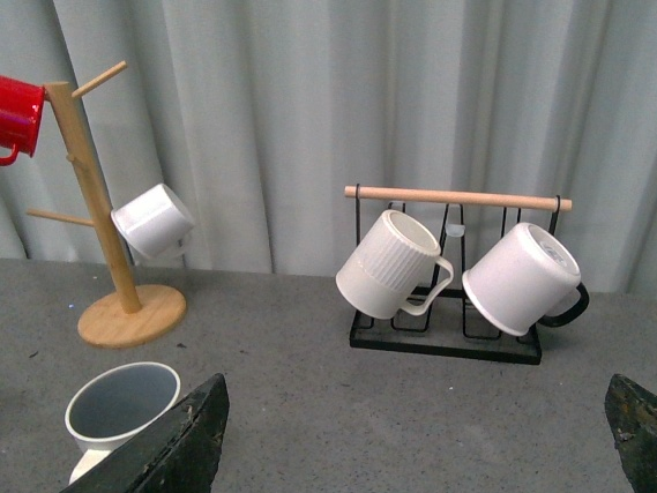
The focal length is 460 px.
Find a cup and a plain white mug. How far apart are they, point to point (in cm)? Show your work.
Cup: pixel (398, 251), depth: about 46.6 cm
Plain white mug: pixel (527, 274), depth: about 44.7 cm
Gap in the image plane: about 12.6 cm
Depth gap = 46.6 - 44.7 = 1.9 cm
Distance = sqrt(gap in the image plane^2 + depth gap^2) = sqrt(12.6^2 + 1.9^2) = 12.7 cm
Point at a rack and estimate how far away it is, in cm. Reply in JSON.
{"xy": [453, 329], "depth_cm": 58.3}
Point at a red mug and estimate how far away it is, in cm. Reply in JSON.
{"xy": [21, 98], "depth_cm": 43.0}
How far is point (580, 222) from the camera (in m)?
0.653
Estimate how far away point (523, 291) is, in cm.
45.4
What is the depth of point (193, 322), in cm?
59.9
